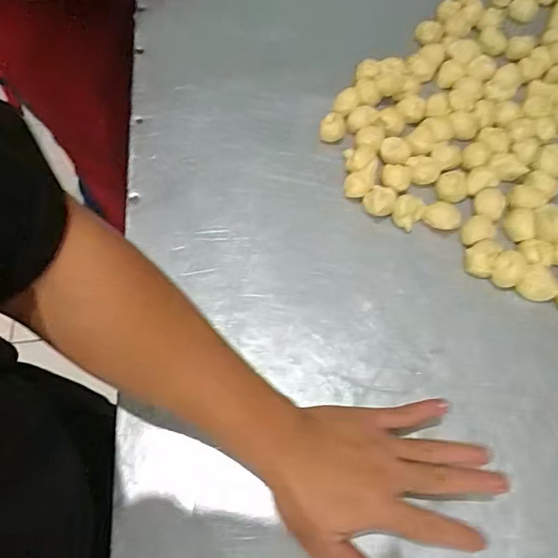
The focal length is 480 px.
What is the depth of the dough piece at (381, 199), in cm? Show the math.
Edge pixels: (362, 199), (397, 199)
Actual span ≈ 3.5 cm
Span in the image = 397 - 362 = 35 px
Depth = focal length × actual span / span in the image = 480 × 3.5 / 35 = 48.0 cm
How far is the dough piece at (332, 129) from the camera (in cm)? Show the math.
Edge pixels: (332, 111), (332, 143)
Actual span ≈ 3.5 cm
Span in the image = 143 - 111 = 32 px
Depth = focal length × actual span / span in the image = 480 × 3.5 / 32 = 52.5 cm
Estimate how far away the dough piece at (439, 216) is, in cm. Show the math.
Edge pixels: (421, 216), (462, 216)
Actual span ≈ 4.1 cm
Span in the image = 462 - 421 = 41 px
Depth = focal length × actual span / span in the image = 480 × 4.1 / 41 = 48.0 cm
